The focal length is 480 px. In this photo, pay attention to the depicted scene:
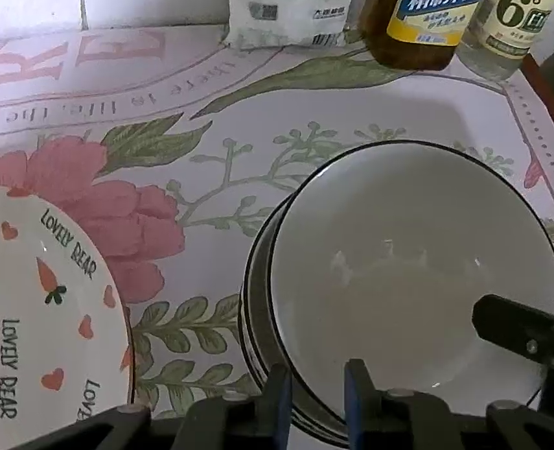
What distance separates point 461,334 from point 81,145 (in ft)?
0.867

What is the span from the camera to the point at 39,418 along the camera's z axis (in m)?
0.207

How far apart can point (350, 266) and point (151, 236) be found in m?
0.137

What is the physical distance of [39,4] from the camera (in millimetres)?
353

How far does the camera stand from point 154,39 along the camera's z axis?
1.257ft

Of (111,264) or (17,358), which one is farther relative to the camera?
(111,264)

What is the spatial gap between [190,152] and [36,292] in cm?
13.8

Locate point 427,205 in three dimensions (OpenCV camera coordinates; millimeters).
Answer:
(64, -9, 203)

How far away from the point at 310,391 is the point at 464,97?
1.106 ft

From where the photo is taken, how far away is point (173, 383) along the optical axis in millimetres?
241

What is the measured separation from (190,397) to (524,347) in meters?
0.163

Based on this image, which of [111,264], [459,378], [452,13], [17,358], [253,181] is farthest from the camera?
[452,13]

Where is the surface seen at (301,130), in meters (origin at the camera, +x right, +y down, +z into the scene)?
(0.017, -0.068, 0.348)

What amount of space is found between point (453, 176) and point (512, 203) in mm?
29

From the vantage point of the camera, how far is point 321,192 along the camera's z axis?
19.6 cm

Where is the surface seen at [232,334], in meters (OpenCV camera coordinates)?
(-0.024, 0.059, 0.261)

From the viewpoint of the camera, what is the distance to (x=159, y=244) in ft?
0.930

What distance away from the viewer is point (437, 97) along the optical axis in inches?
15.59

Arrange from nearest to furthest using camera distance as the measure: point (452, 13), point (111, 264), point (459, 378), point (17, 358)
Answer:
point (459, 378)
point (17, 358)
point (111, 264)
point (452, 13)

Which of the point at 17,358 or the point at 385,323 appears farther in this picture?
the point at 17,358

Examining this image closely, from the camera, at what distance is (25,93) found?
0.334 metres

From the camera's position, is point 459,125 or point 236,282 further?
point 459,125

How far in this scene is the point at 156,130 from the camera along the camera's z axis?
330 mm
